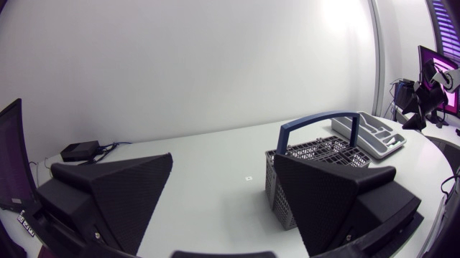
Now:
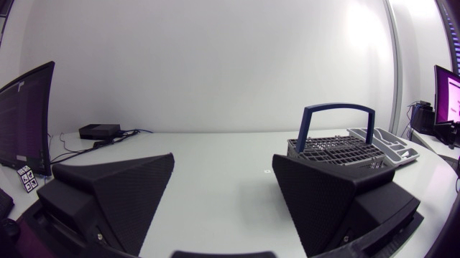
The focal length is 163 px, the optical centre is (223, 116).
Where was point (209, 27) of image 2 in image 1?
[174, 25]
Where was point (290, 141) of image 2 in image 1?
[267, 154]
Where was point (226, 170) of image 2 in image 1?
[208, 182]
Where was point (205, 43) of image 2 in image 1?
[172, 43]
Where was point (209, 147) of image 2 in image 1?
[189, 155]
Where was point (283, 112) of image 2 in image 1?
[261, 106]
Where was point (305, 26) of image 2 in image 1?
[279, 13]
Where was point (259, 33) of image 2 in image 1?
[228, 25]
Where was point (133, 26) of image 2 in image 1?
[95, 36]
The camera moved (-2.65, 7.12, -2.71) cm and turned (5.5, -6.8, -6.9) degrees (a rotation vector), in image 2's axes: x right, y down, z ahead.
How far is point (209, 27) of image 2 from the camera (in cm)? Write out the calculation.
Same point in image 1: (174, 25)
Lens distortion: too large to triangulate
Estimated depth ≈ 69.4 cm
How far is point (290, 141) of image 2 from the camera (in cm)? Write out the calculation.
Same point in image 1: (267, 154)
Lens distortion: small
With the camera's turn undone = (267, 154) rotated by (-5.5, 6.8, 6.9) degrees = (284, 179)
Disparity in y = 179 − 141 = 38 px
Pixels from centre = 179 − 116 = 63 px
Depth = (focal length × move down − pixels from centre × move ahead) / disparity = (163 × 7.12 − 63 × (-2.71)) / 38 = (1160.56 − (-170.73)) / 38 = 1331.29 / 38 = 35.0 cm
